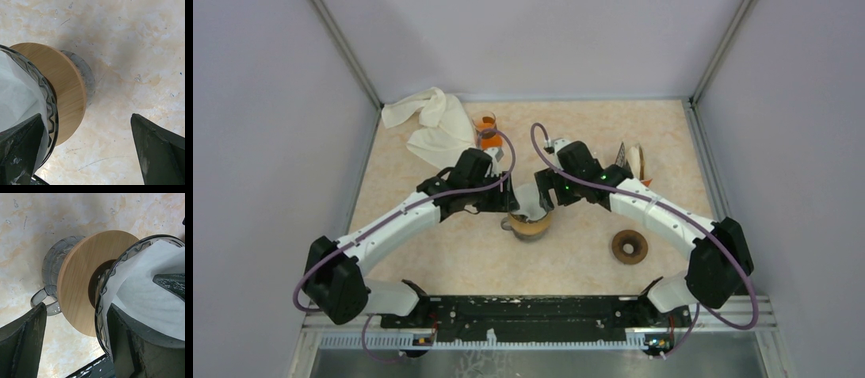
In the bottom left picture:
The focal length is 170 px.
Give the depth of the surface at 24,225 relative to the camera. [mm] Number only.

223

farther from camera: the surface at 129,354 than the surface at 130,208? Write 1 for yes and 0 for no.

0

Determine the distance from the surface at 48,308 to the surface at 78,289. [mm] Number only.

46

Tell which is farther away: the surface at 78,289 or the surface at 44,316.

surface at 78,289

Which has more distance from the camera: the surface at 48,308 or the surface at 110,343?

surface at 48,308

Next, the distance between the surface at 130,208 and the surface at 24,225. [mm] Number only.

185

